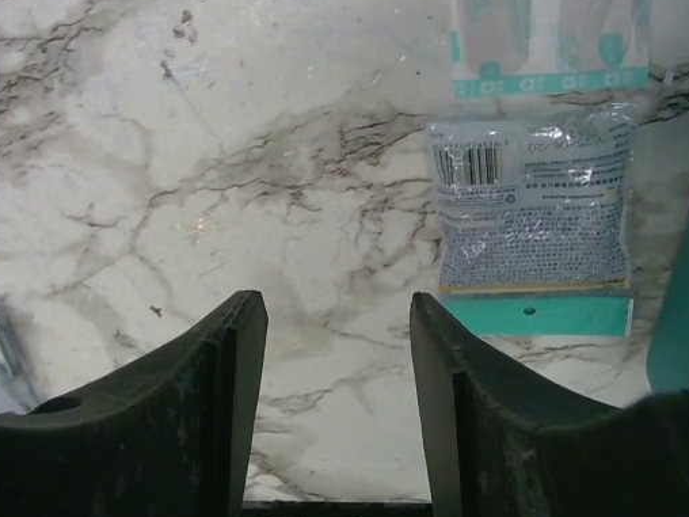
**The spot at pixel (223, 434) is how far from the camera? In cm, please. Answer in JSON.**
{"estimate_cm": 10.7}

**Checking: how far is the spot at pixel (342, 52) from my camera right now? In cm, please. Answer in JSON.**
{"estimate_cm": 19.4}

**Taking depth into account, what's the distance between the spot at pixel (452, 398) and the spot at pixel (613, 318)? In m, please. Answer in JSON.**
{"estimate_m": 0.164}

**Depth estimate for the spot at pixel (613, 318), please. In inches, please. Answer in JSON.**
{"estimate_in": 8.5}

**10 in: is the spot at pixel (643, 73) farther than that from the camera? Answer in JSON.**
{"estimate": false}

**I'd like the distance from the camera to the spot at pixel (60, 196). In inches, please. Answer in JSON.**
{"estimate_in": 10.0}

